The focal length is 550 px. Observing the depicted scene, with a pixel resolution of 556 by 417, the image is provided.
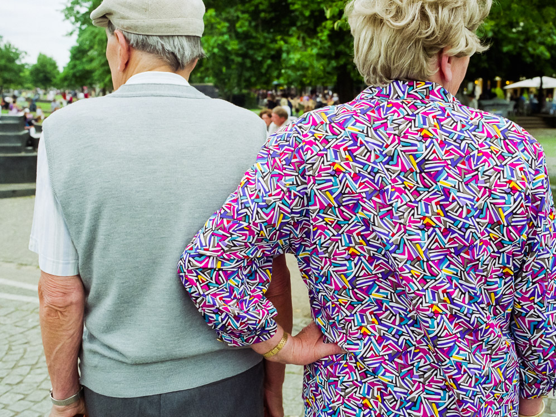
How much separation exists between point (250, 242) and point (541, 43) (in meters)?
18.7

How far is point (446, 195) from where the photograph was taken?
131 cm

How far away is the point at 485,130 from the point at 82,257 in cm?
111

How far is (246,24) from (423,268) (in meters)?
10.7

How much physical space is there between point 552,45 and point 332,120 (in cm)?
2205

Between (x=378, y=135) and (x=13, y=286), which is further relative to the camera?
(x=13, y=286)

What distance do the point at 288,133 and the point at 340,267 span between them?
0.37 metres

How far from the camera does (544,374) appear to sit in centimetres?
153

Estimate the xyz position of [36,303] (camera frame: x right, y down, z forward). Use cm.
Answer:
(-242, 95, 547)

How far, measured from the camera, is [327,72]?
13.4m

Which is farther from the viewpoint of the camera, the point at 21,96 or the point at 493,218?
the point at 21,96

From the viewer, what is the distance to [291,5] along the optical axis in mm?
10764

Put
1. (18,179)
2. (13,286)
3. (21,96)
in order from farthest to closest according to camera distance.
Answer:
1. (21,96)
2. (18,179)
3. (13,286)

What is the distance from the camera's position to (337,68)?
12833 mm

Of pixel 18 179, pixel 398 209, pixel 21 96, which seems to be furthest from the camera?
pixel 21 96

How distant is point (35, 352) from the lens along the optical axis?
443 centimetres

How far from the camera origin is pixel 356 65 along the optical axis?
1514 millimetres

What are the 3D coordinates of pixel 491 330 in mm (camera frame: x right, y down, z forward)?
(552, 316, 1407)

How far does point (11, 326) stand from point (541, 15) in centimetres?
792

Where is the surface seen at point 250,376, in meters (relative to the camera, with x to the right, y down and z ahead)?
(-0.08, 0.51, 1.67)

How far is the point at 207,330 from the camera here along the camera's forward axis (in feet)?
5.04

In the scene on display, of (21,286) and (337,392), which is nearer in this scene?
(337,392)

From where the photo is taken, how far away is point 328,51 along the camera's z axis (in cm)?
1070
